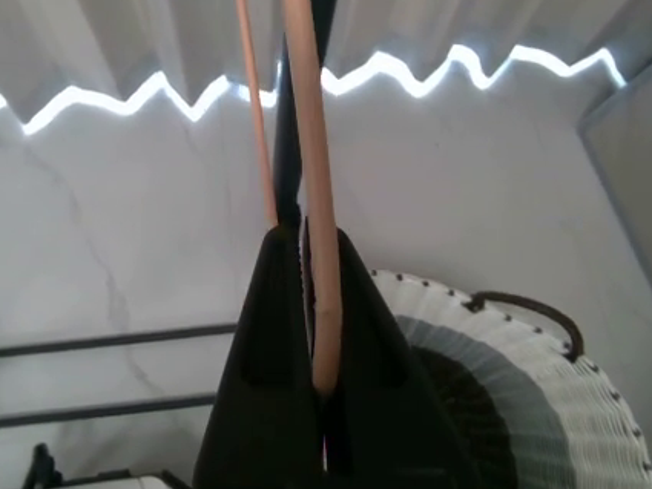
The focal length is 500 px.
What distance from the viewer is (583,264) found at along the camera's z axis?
4.028 feet

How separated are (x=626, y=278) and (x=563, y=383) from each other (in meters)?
0.65

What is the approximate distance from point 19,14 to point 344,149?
77.7cm

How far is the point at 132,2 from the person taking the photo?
949mm

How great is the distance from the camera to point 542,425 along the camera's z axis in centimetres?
80.4

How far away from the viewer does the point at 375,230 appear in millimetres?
1189

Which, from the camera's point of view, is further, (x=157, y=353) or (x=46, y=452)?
(x=157, y=353)

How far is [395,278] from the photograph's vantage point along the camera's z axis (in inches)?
26.67

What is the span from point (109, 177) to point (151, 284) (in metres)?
0.29

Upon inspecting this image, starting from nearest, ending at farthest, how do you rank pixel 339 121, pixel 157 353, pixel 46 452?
pixel 46 452, pixel 157 353, pixel 339 121

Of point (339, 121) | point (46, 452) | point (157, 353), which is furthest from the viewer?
point (339, 121)

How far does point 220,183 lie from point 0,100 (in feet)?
1.99

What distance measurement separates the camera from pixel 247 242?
3.723 ft

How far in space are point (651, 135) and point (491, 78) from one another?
0.38 m

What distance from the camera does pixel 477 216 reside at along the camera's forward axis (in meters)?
1.24

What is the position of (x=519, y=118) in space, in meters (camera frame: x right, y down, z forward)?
(0.492, -0.324, 1.339)

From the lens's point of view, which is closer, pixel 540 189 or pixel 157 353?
pixel 157 353

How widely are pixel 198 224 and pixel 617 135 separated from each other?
1.04 meters

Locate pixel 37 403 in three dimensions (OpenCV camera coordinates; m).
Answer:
(-0.596, 0.332, 0.950)

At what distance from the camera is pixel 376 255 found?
1.17 m

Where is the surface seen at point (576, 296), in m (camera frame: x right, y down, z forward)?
(0.565, 0.119, 1.199)

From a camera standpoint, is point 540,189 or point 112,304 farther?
point 540,189

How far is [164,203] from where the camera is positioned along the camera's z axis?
113.9 centimetres
